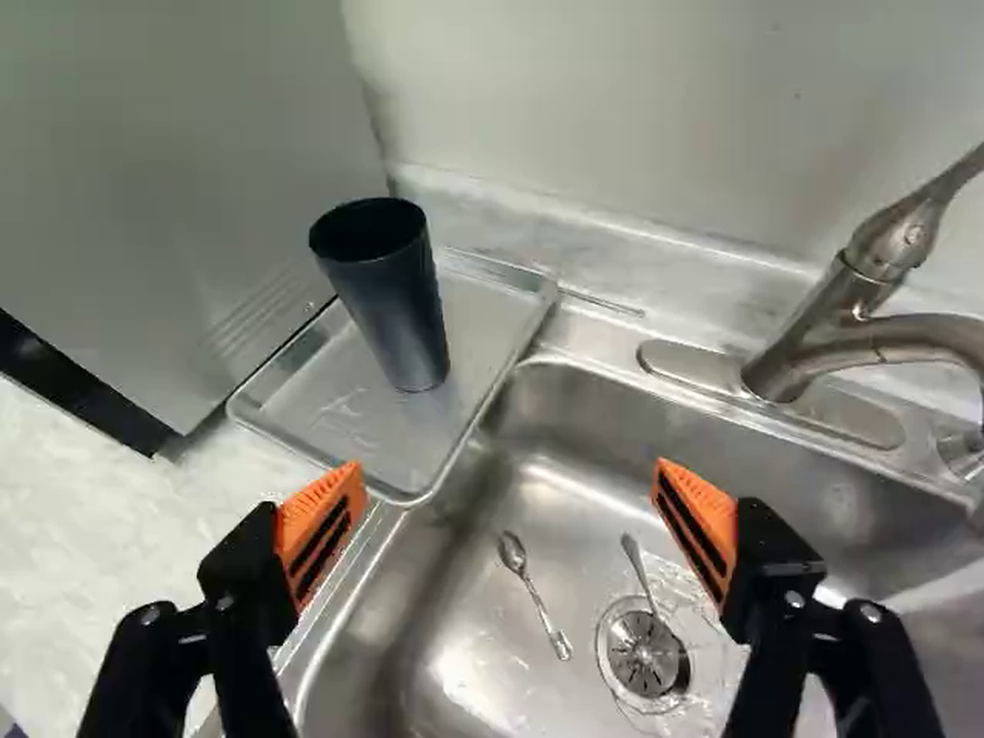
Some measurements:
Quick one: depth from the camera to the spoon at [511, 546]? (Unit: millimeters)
492 millimeters.
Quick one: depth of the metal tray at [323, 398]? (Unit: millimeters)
382 millimeters.
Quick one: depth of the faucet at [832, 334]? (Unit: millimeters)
279 millimeters.
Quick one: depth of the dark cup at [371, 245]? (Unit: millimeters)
316 millimeters.
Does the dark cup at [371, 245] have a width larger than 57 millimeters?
Yes.
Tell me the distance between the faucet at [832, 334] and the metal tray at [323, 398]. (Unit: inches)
18.0 inches.
